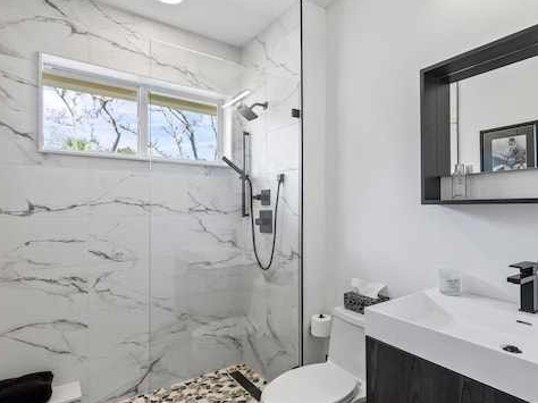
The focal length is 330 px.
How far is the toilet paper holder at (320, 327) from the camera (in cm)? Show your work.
Opposite edges: (321, 313), (321, 338)
Real span ≈ 15.1 cm
Span in pixels = 338 - 313 = 25 px
Depth = focal length · real span / span in pixels = 330 · 15.1 / 25 = 199.3 cm
